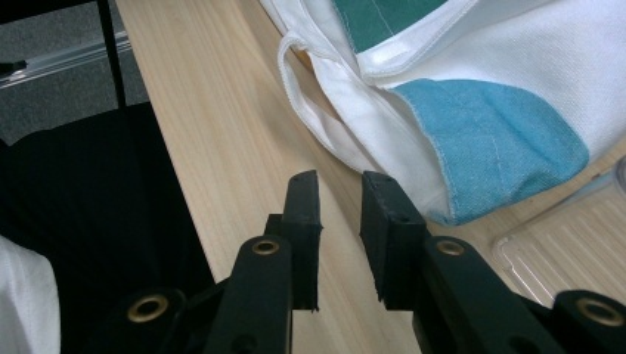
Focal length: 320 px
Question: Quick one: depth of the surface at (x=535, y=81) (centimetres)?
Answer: That's 14.2cm.

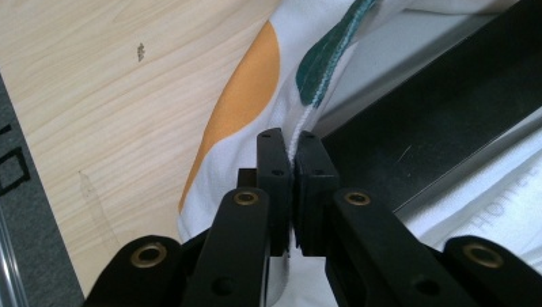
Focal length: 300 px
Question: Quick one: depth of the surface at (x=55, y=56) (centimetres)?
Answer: That's 23.9cm.

